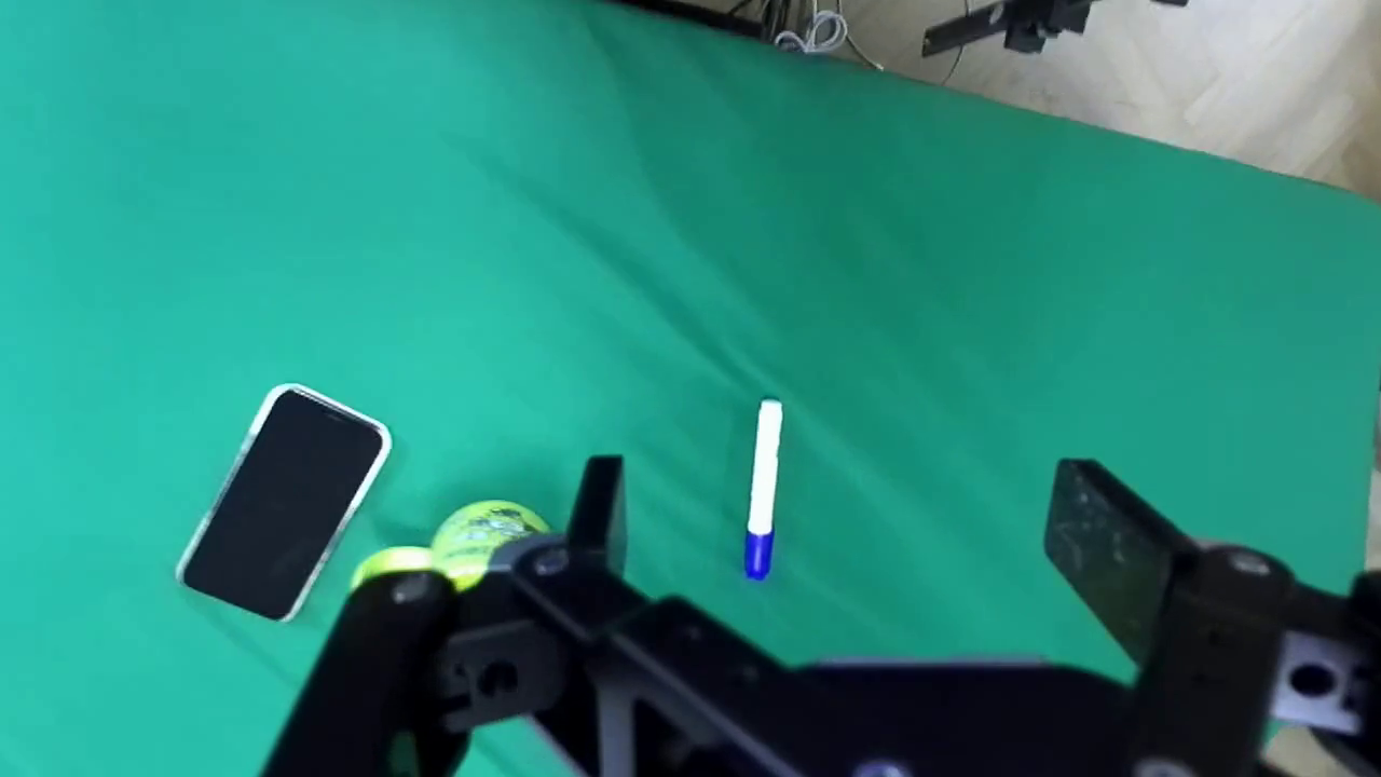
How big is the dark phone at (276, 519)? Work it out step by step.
Physical size ≈ 14.9 cm
Endpoints: (233, 603), (337, 404)
Size in pixels = √((337 - 233)² + (603 - 404)²) = 225 px
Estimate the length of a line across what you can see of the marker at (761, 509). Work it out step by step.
Physical size ≈ 13.2 cm
Endpoints: (755, 578), (773, 399)
Size in pixels = √((773 - 755)² + (578 - 399)²) = 180 px
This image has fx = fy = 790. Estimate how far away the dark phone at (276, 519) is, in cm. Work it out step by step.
Depth = focal length × physical size / size in pixels = 790 × 14.9 / 225 = 52.3 cm
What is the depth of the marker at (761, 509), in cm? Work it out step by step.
Depth = focal length × physical size / size in pixels = 790 × 13.2 / 180 = 57.9 cm
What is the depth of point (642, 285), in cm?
50.6
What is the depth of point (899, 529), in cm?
59.0
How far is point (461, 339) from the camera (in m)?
0.494
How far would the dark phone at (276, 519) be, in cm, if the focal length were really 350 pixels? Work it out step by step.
Depth = focal length × physical size / size in pixels = 350 × 14.9 / 225 = 23.2 cm
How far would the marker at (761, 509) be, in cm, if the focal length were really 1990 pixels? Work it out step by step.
Depth = focal length × physical size / size in pixels = 1990 × 13.2 / 180 = 145.9 cm
